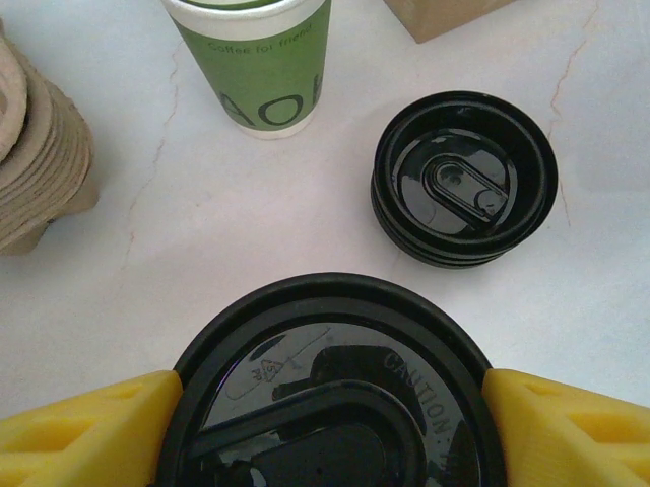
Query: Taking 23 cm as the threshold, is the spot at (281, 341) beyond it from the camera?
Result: no
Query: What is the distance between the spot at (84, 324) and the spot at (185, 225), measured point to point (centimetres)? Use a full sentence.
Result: The direct distance between the spot at (84, 324) and the spot at (185, 225) works out to 7.9 cm.
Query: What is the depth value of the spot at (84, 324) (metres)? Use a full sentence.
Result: From where the picture was taken, the spot at (84, 324) is about 0.226 m away.
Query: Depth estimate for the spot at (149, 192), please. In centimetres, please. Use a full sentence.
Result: The camera is separated from the spot at (149, 192) by 25.1 cm.
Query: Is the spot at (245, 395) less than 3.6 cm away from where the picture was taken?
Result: no
